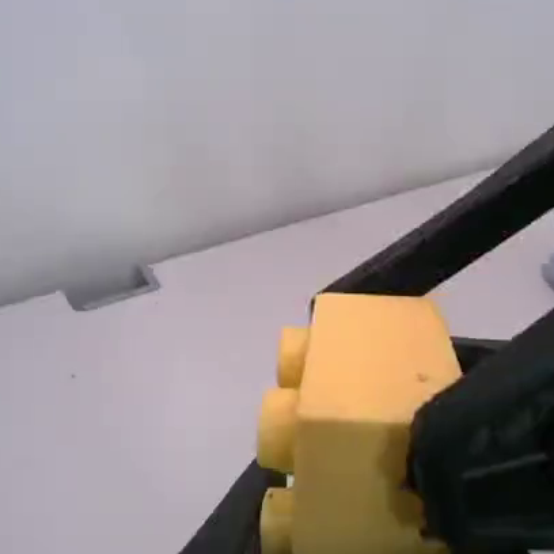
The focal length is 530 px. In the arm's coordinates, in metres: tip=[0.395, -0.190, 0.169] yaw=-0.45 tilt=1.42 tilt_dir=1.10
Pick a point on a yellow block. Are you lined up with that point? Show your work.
Yellow block: at (372, 398)
Spot straight below the gripper: (352, 471)
Error right in the image ≈ -0.003 m
Error up in the image ≈ -0.018 m (measured in the arm's xy plane; from this camera angle, the point appears above the landing spot)
Image right, in the arm's axes = (cos(yaw), sin(yaw)) = (cos(-0.45), sin(-0.45)) = (0.900, -0.435)
Image up, in the arm's axes = (-sin(yaw), cos(yaw)) = (0.435, 0.900)
Move = error right × image right + error up × image up = -0.003 × (0.900, -0.435) + (-0.018) × (0.435, 0.900) = (-0.011, -0.015) m
New position = tip + move = (0.395, -0.190) + (-0.011, -0.015) = (0.384, -0.205) m
Length of the move = √((-0.011)² + (-0.015)²) = 0.019 m
Lined up (within 0.02 m)? 0.019 < 0.02, so yes
